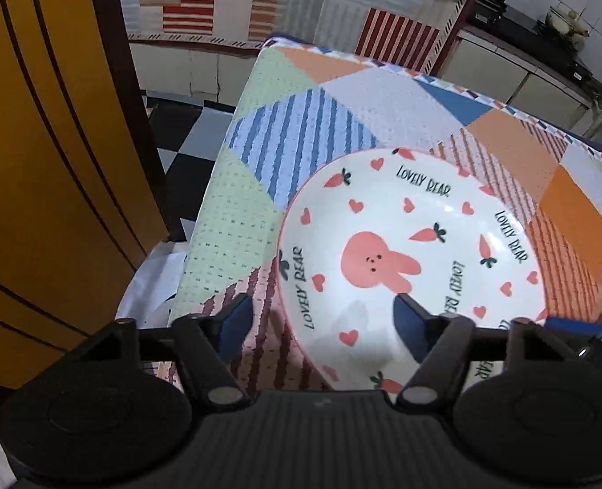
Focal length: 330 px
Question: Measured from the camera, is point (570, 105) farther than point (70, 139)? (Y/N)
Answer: Y

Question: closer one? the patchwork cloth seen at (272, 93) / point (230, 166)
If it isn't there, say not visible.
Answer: Point (230, 166)

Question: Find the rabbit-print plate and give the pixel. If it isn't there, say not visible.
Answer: (405, 253)

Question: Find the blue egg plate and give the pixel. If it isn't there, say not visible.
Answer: not visible

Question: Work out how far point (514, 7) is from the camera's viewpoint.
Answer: 98.4 cm

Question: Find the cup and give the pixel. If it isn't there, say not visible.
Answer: not visible

